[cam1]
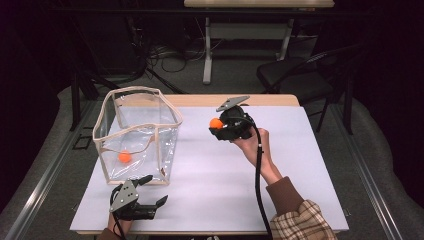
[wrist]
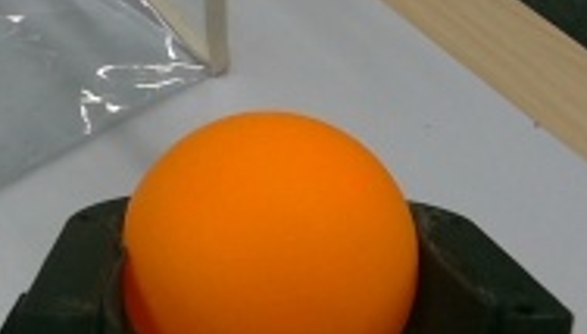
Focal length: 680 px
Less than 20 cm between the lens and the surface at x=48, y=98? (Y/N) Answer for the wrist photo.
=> N.
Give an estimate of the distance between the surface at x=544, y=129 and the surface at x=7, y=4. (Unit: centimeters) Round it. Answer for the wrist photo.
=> 29
